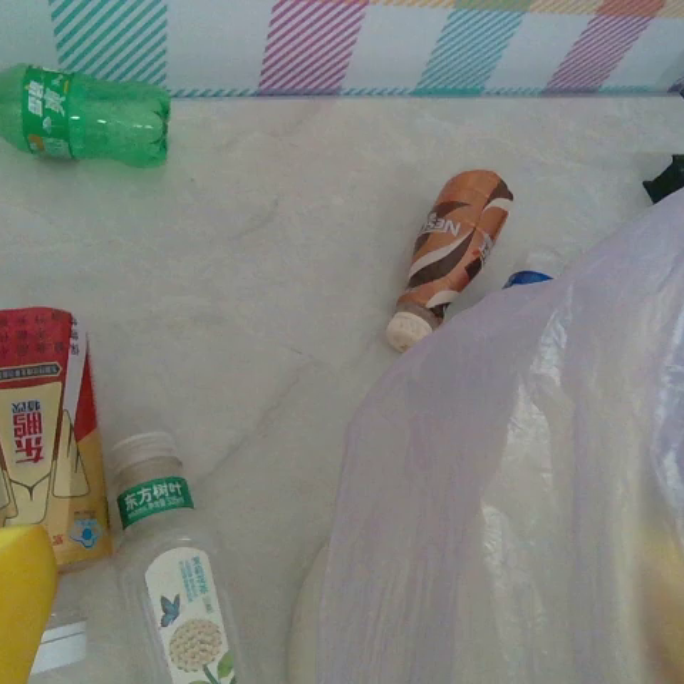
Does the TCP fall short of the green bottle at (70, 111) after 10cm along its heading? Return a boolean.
True
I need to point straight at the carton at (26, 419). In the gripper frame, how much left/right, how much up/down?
Left 14.2cm, down 8.6cm
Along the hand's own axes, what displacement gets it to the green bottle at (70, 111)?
Left 16.6cm, up 4.8cm, forward 35.7cm
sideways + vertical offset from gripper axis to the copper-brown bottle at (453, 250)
Right 11.2cm, down 4.9cm
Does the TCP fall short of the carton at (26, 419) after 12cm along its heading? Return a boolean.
True
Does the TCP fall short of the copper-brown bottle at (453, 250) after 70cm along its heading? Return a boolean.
False
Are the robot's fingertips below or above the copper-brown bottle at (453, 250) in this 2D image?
Below
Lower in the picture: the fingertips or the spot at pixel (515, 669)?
The spot at pixel (515, 669)
